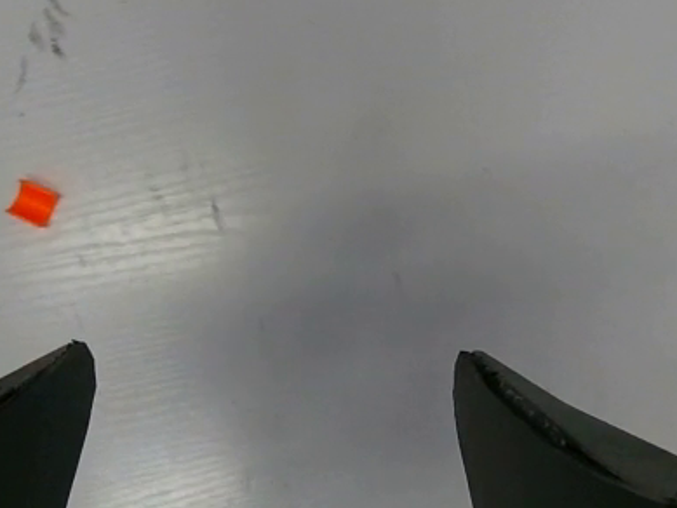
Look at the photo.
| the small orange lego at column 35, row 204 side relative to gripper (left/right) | Left. |
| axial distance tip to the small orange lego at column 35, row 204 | 5.0 in. |
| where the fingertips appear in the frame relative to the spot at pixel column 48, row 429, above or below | Above. |
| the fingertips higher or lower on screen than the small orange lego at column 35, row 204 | Lower. |
